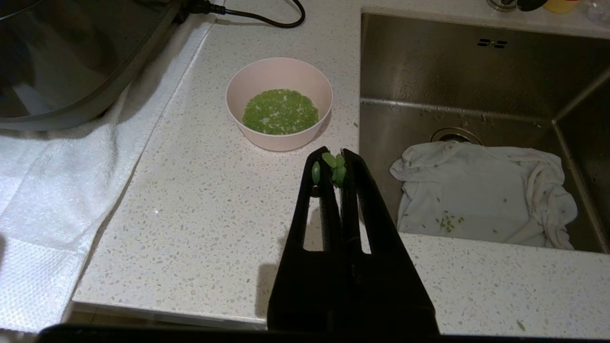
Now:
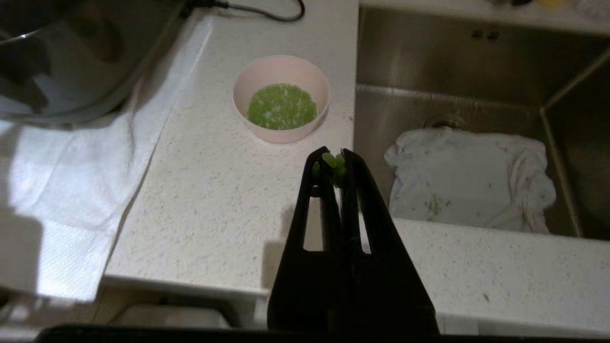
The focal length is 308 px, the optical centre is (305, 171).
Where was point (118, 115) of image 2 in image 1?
[101, 121]
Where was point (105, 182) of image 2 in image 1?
[80, 194]
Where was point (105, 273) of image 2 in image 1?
[72, 300]
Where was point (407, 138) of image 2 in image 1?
[414, 151]
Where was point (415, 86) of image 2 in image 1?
[420, 98]
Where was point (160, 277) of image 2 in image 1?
[137, 304]
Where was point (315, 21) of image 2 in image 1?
[316, 27]
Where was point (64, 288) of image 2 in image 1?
[20, 319]
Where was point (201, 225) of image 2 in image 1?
[188, 242]
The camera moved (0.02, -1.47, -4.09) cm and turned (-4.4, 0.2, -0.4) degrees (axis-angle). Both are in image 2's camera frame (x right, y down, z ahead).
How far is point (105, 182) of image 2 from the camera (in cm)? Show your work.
In image 1: (80, 194)
Lens distortion: small
Corrected for the turn = (80, 194) rotated by (4.4, -0.2, 0.4) degrees = (79, 169)
Disparity in x = 79 − 105 = -26 px
Pixels from centre = 79 − 305 = -226 px
Depth = (focal length × move right − pixels from centre × move ahead) / disparity = (308 × 0.02 − (-226) × (-4.09)) / (-26) = (6.16 − 924.34) / (-26) = -918.18 / (-26) = 35.3 cm
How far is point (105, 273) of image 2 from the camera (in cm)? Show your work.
In image 1: (72, 300)
Lens distortion: small
Corrected for the turn = (72, 300) rotated by (4.4, -0.2, 0.4) degrees = (76, 272)
Disparity in x = 76 − 105 = -29 px
Pixels from centre = 76 − 305 = -229 px
Depth = (focal length × move right − pixels from centre × move ahead) / disparity = (308 × 0.02 − (-229) × (-4.09)) / (-29) = (6.16 − 936.61) / (-29) = -930.45 / (-29) = 32.1 cm
